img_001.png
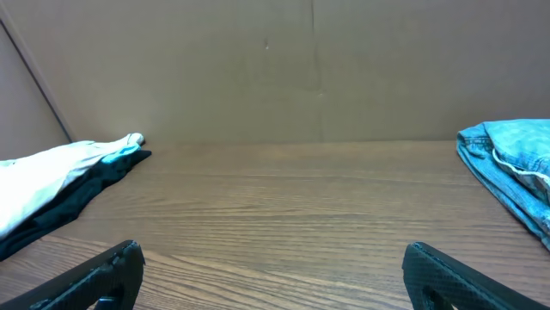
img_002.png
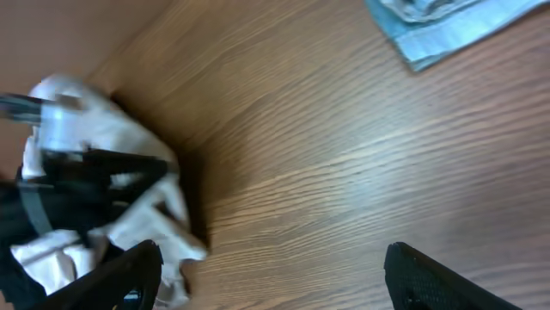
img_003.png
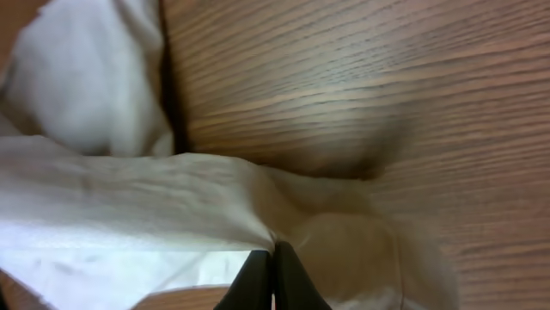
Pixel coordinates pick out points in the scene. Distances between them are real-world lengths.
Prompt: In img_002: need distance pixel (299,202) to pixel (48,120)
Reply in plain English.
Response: Best guess: 28.9 cm.

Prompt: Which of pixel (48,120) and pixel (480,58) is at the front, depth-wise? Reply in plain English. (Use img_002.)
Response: pixel (48,120)

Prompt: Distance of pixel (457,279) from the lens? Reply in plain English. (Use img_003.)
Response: 25.0 cm from the camera.

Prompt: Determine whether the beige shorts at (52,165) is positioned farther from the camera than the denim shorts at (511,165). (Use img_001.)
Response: Yep.

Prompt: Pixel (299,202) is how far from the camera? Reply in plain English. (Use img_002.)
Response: Somewhere near 38.7 cm.

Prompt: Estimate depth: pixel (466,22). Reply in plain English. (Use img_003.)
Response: 21.5 cm from the camera.

